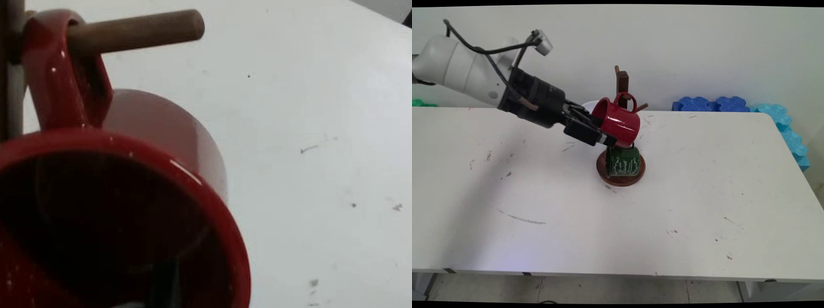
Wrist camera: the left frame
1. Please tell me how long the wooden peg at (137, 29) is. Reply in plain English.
The maximum extent of the wooden peg at (137, 29) is roughly 4.2 cm.
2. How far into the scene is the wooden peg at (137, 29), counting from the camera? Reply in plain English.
Measured from the camera, the wooden peg at (137, 29) is 17.7 cm away.
